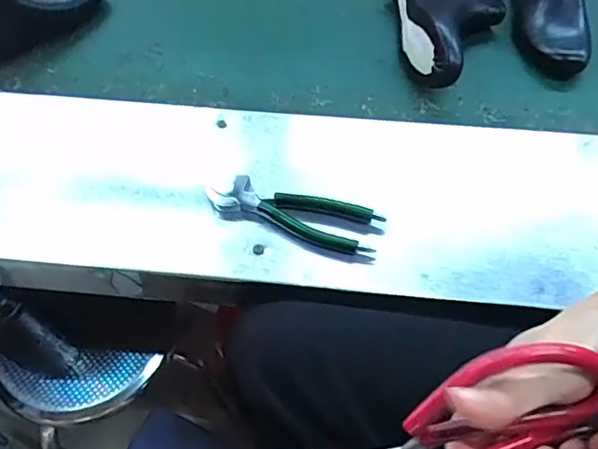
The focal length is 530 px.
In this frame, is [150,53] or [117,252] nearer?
[117,252]

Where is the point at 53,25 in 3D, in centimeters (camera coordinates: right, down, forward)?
(-35.2, -28.4, 75.7)

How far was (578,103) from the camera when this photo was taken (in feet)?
2.27

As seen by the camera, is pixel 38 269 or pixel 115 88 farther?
pixel 115 88

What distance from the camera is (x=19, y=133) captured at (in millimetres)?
641

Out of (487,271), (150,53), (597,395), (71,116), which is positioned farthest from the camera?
(150,53)

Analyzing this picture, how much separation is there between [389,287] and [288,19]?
0.50 m

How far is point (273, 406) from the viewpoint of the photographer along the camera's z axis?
488 mm

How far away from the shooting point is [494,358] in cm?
24.4

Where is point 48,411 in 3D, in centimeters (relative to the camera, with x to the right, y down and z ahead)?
(-34.7, 25.9, 74.4)

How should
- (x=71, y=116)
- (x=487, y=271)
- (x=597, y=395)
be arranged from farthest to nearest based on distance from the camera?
(x=71, y=116) > (x=487, y=271) > (x=597, y=395)

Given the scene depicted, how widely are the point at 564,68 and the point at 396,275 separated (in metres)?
0.42

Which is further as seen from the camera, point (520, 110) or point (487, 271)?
point (520, 110)

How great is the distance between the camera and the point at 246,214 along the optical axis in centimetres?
56.2

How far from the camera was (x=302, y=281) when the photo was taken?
520 millimetres

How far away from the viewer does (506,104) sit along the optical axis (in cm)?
68.8

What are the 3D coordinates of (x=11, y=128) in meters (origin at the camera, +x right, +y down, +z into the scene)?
(-0.347, -0.116, 0.641)

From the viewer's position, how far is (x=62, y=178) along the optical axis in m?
0.60

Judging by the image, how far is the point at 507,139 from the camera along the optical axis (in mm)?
627

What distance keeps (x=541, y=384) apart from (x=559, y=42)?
59.3 cm

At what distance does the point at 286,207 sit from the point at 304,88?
0.23 metres

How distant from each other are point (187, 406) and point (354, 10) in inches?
35.18

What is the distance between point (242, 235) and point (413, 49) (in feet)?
1.18
